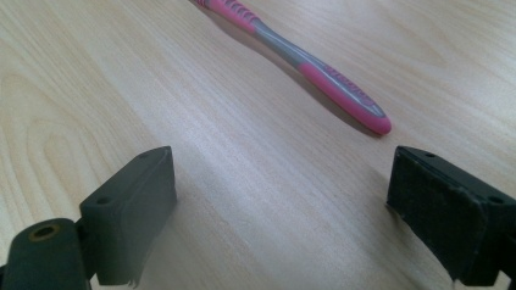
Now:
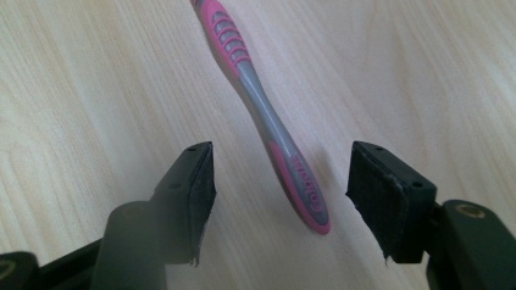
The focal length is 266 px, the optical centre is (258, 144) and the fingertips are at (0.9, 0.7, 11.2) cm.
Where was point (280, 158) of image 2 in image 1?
[311, 72]
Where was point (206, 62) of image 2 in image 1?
[223, 38]
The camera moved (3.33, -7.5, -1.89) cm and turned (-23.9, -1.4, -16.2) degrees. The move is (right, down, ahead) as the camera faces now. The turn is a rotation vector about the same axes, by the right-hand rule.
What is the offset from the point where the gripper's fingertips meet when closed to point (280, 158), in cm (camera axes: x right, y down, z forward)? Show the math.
In image 1: (311, 72)
Lens distortion: small
Without the rotation = (311, 72) rotated by (23.9, 1.4, 16.2) degrees = (371, -45)
Disparity in y = -45 − 158 = -203 px
Pixels from centre = -45 − 144 = -189 px
Depth = (focal length × move down − pixels from centre × move ahead) ÷ disparity = (266 × (-7.5) − (-189) × (-1.89)) ÷ (-203) = (-1995 − 357.21) ÷ (-203) = -2352.21 ÷ (-203) = 11.6 cm
Right of the camera = (x − centre x) × depth ÷ focal length = (280 − 258) × 11.6 ÷ 266 = 1.0 cm
Down from the camera = (y − centre y) × depth ÷ focal length = (158 − 144) × 11.6 ÷ 266 = 0.6 cm
Offset = (right, down, depth) − fingertips = (1.0, 0.6, 11.6) − (0.9, 0.7, 11.2) = (0.1, -0.1, 0.4) cm
Between the fingers? yes
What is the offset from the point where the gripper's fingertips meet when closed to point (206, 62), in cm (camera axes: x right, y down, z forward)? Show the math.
In image 1: (223, 38)
Lens distortion: small
Without the rotation = (223, 38) rotated by (23.9, 1.4, 16.2) degrees = (280, -133)
Disparity in y = -133 − 62 = -195 px
Pixels from centre = -133 − 144 = -277 px
Depth = (focal length × move down − pixels from centre × move ahead) ÷ disparity = (266 × (-7.5) − (-277) × (-1.89)) ÷ (-195) = (-1995 − 523.53) ÷ (-195) = -2518.53 ÷ (-195) = 12.9 cm
Right of the camera = (x − centre x) × depth ÷ focal length = (206 − 258) × 12.9 ÷ 266 = -2.5 cm
Down from the camera = (y − centre y) × depth ÷ focal length = (62 − 144) × 12.9 ÷ 266 = -4.0 cm
Offset = (right, down, depth) − fingertips = (-2.5, -4.0, 12.9) − (0.9, 0.7, 11.2) = (-3.4, -4.7, 1.7) cm
Between the fingers? no
